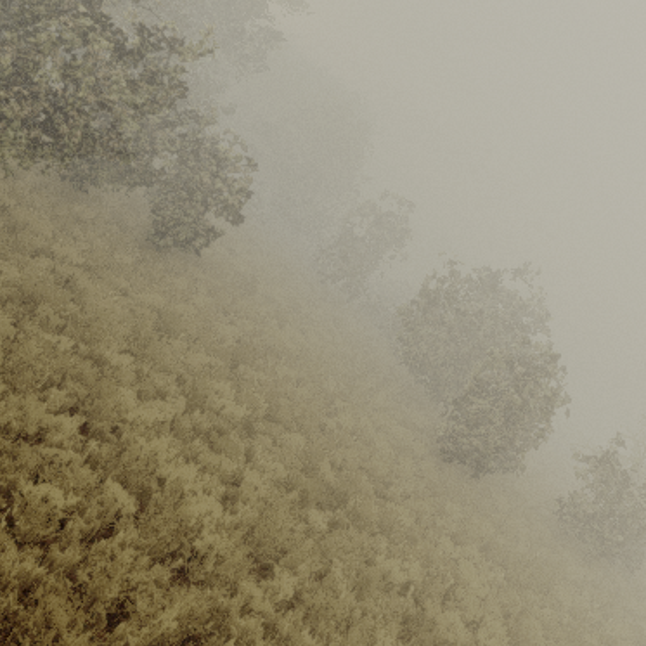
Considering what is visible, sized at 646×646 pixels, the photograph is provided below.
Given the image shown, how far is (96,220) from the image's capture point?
16059mm

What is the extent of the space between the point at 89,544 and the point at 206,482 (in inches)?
63.9

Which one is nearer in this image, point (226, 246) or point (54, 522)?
point (54, 522)

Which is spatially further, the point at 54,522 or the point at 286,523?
the point at 286,523

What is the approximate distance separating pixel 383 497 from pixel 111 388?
6388 millimetres

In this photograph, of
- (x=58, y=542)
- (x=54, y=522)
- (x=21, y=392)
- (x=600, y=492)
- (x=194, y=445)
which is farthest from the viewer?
(x=600, y=492)

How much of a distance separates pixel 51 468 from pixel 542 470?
2426 centimetres

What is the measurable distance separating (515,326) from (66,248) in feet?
54.0

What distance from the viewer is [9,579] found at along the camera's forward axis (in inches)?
218

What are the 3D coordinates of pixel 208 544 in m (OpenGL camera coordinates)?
(-1.26, -2.57, -7.11)

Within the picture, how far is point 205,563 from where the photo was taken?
276 inches

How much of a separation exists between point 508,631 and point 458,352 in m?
14.7

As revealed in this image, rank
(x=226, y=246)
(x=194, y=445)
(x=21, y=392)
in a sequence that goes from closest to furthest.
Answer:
(x=21, y=392) < (x=194, y=445) < (x=226, y=246)

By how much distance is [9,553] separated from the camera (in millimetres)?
5515

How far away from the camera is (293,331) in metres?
18.2

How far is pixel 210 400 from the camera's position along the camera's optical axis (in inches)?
419

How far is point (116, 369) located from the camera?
9978 millimetres

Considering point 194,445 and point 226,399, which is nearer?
point 194,445

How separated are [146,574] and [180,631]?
643mm

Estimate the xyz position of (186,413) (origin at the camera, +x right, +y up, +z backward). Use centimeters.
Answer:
(-227, -151, -1037)

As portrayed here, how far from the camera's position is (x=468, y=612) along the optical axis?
9338 millimetres
